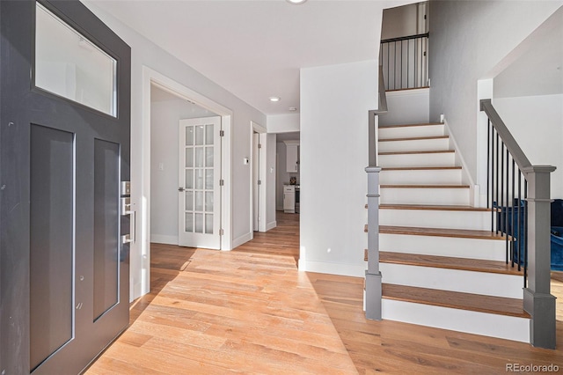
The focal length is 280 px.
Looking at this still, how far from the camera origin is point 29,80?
3.79 feet

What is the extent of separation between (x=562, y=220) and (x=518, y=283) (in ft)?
7.96

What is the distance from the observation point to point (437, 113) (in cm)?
407

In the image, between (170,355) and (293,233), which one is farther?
(293,233)

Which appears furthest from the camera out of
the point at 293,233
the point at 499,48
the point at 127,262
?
the point at 293,233

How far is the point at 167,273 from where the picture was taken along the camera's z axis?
3.11m

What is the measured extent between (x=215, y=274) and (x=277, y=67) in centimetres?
243

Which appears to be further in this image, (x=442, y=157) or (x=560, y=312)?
(x=442, y=157)

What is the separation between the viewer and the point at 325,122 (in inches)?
124

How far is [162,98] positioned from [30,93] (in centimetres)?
343

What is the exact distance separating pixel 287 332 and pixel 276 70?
8.93ft

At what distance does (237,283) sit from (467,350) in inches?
76.1

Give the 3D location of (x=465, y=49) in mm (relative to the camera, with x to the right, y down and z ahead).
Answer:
(1990, -1486, 2982)

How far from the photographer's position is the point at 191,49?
107 inches

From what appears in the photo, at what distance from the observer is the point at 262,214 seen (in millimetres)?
5715

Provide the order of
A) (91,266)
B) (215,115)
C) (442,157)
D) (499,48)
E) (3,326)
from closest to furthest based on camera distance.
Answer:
(3,326), (91,266), (499,48), (442,157), (215,115)

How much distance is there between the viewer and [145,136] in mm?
2541

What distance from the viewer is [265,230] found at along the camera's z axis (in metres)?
5.69

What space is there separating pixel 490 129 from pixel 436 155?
0.68 m

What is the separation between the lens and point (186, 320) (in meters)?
2.06

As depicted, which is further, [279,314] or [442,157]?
[442,157]

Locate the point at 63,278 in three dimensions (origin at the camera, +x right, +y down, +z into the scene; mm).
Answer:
(-1087, 454, 1379)

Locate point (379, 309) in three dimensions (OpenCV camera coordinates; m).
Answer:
(0.73, 0.91, 2.07)
